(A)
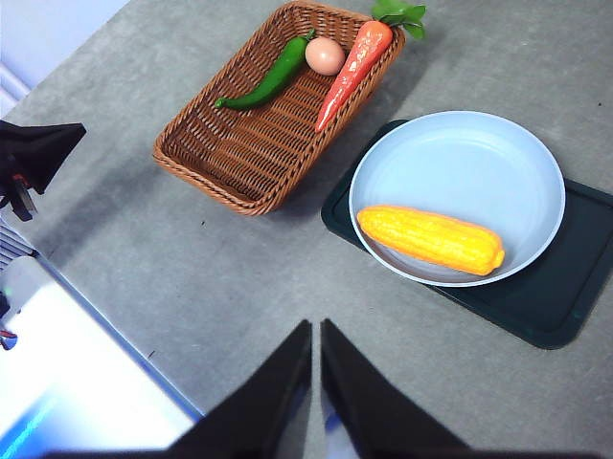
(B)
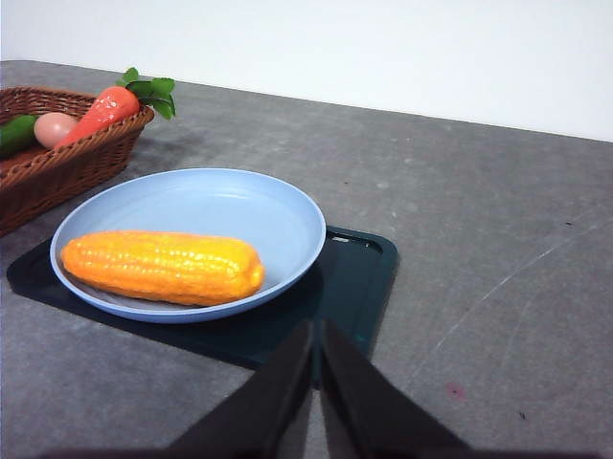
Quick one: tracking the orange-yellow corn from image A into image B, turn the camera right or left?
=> left
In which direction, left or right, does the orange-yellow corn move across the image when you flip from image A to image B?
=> left
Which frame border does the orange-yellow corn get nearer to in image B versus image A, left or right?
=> left
